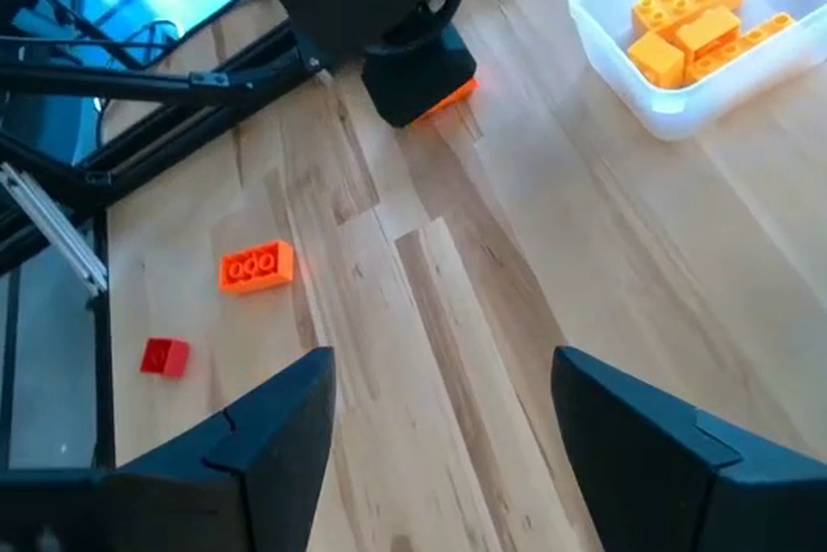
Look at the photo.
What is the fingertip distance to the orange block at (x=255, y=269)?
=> 350mm
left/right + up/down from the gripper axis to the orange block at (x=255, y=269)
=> left 136mm; down 86mm
